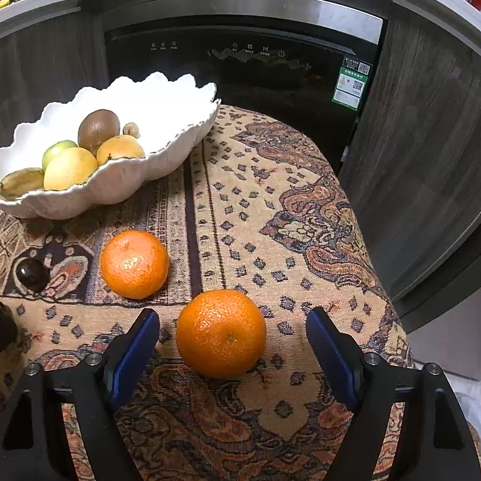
Tell me the width of the orange in the real world. Reply in plain English.
Answer: I'd say 4.6 cm.
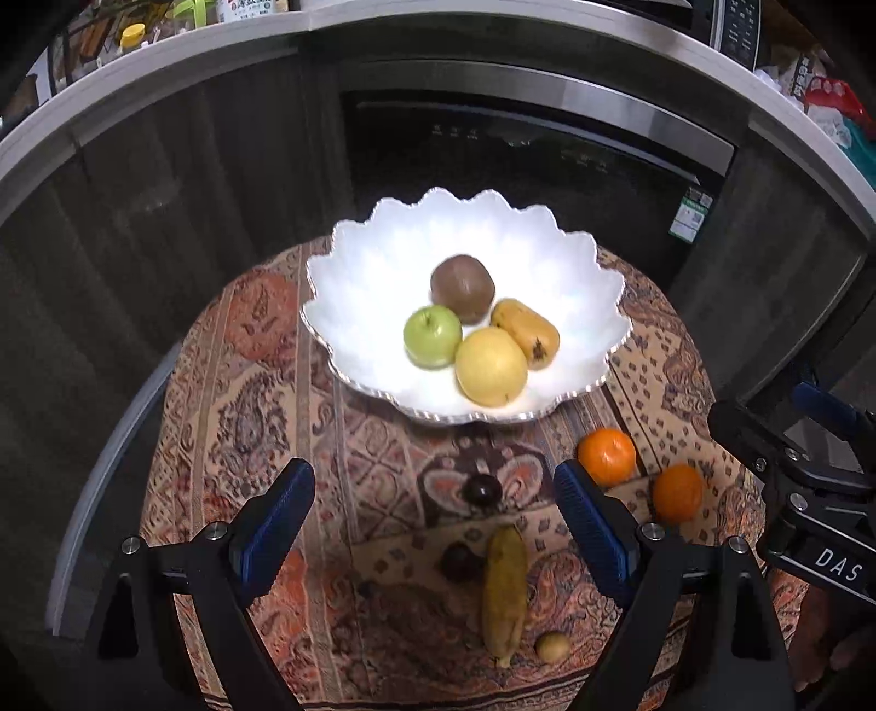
Tell me the width of the yellow pear in the real world. Reply in plain English.
Answer: I'd say 5.4 cm.
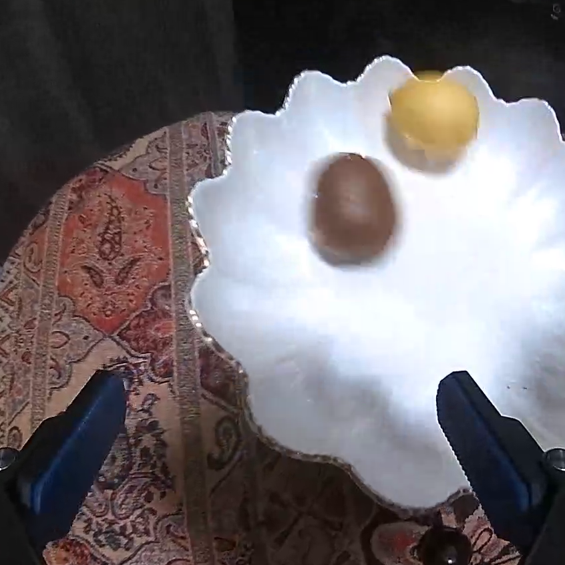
Tell me the width of the brown kiwi in the real world. Reply in plain English.
Answer: I'd say 5.3 cm.
